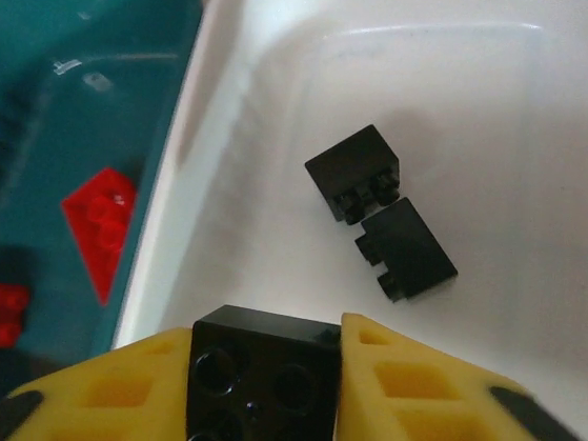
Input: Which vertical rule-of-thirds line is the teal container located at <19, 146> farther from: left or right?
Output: right
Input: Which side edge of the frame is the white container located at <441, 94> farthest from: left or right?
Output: left
